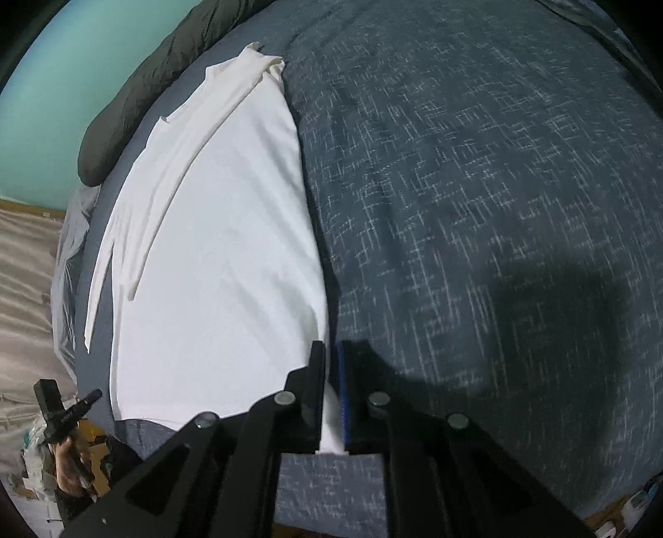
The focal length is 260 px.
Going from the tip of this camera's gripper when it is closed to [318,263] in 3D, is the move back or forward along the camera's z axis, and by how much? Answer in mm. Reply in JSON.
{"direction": "forward", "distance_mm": 25}

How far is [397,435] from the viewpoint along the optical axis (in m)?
0.06

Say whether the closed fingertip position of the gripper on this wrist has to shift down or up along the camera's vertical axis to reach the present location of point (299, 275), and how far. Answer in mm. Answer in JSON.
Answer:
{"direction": "up", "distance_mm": 42}

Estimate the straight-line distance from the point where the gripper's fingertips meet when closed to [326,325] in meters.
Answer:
0.02

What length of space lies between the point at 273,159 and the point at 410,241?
137 mm

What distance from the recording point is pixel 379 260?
137mm

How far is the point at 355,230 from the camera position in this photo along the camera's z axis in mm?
149

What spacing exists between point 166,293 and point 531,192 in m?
0.34

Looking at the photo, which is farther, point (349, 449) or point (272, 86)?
point (272, 86)

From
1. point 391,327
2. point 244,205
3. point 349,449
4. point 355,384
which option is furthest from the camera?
point 244,205

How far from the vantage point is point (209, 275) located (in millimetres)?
211

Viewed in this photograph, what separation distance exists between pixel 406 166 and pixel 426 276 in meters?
0.07

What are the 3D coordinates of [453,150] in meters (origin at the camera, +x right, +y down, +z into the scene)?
(0.075, -0.081, 0.126)

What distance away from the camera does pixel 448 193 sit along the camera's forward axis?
0.12 metres

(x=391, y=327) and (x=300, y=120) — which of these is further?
(x=300, y=120)

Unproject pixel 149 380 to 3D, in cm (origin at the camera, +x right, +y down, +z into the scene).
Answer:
(-24.0, 12.7, 25.8)

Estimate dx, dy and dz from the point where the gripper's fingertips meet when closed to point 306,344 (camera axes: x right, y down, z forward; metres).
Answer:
(-0.015, -0.002, 0.017)

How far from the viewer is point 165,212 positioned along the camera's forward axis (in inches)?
11.63

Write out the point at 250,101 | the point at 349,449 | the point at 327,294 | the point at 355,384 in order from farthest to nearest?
the point at 250,101 → the point at 327,294 → the point at 355,384 → the point at 349,449

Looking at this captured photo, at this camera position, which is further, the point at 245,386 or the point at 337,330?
the point at 245,386

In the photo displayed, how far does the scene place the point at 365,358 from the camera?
0.13 meters

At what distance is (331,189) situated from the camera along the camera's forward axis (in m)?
0.17

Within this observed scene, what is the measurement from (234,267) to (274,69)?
285mm

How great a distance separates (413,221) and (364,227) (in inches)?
1.17

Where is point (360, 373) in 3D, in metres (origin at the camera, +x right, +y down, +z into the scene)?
(0.012, 0.035, 0.096)

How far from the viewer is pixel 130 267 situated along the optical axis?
0.34 meters

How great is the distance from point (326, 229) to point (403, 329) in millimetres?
81
